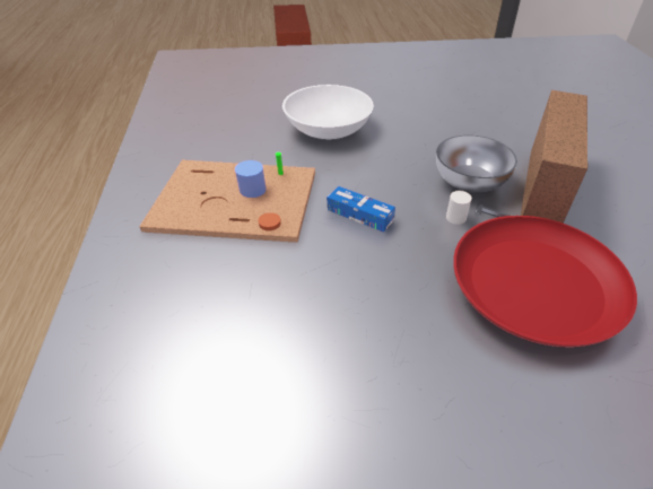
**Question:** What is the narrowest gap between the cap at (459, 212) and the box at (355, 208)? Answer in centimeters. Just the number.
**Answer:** 6

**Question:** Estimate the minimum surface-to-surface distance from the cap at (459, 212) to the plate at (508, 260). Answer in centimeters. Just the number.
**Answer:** 3

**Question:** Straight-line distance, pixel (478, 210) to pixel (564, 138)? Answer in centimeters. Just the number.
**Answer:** 12

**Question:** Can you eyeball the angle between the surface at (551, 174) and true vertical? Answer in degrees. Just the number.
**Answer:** 0

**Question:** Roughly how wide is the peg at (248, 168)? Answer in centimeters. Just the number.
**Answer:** 3

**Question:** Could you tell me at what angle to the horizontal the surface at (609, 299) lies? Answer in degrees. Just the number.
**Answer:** 26

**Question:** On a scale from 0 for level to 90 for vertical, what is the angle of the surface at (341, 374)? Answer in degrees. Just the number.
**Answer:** 0

